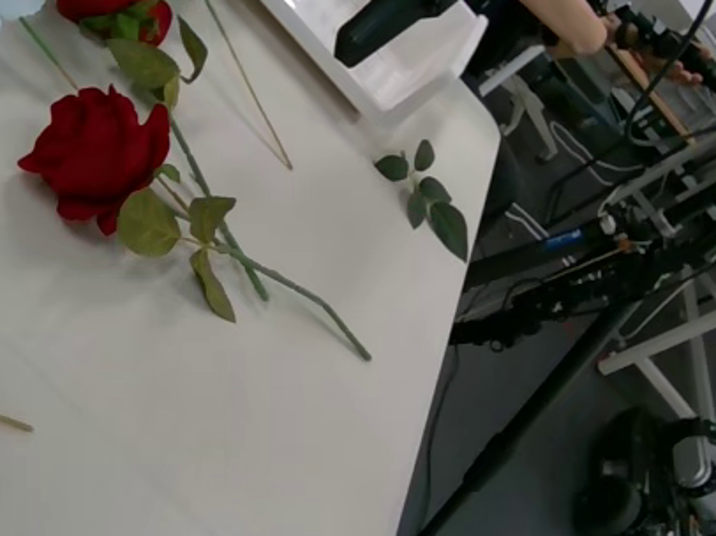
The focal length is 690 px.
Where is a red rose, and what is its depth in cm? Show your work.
Pixel: (90, 154)
Endpoints: (60, 216), (128, 98)
Size in pixels = √((128 − 60)² + (216 − 98)²) = 136 px
Real size ≈ 8.4 cm
Distance = focal length × real size / size in pixels = 690 × 8.4 / 136 = 42.6 cm
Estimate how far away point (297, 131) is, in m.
0.69
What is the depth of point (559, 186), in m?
3.61
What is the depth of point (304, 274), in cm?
57.6
